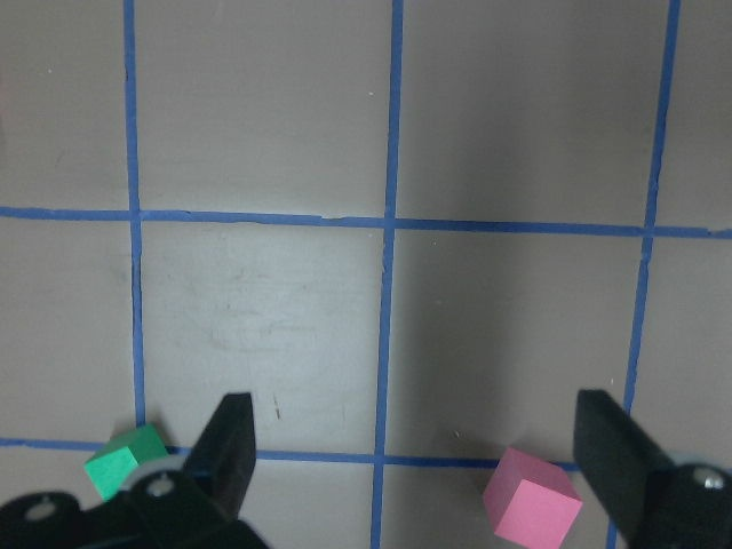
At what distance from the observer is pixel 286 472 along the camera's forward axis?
1.761ft

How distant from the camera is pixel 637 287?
0.500 m

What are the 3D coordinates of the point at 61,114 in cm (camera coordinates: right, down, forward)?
(-28.5, -14.3, 48.4)

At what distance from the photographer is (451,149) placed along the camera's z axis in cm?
48.2

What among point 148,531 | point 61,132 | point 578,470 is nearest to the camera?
point 148,531

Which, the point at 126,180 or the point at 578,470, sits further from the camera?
the point at 578,470

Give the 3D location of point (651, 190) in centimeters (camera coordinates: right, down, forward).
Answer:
(25.1, -7.5, 48.5)

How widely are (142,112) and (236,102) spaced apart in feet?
0.282

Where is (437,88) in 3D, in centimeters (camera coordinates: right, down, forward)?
(5.5, -16.3, 47.4)

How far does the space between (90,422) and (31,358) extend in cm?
8.5

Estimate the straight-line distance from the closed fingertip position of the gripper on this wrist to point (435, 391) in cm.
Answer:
37.2

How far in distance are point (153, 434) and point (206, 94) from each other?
1.077 ft

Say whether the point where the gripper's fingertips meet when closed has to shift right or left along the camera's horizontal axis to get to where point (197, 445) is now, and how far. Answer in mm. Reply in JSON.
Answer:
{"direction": "left", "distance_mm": 50}

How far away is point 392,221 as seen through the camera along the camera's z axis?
494 millimetres

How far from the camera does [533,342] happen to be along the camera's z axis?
20.08 inches

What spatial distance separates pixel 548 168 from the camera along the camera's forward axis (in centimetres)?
48.4

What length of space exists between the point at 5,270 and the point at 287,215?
277mm

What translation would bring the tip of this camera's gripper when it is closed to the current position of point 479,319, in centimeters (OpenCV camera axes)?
(8.7, 0.6, 34.8)

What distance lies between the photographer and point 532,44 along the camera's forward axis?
0.467m

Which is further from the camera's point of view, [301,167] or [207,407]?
[207,407]

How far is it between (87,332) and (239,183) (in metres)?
0.209

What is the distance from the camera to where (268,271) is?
1.653 feet

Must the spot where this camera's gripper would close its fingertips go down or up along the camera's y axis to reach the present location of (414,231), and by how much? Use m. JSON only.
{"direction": "up", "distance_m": 0.077}

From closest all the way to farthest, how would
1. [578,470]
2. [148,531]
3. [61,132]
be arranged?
1. [148,531]
2. [61,132]
3. [578,470]

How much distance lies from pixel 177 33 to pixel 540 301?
408mm

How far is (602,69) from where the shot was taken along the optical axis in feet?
1.540
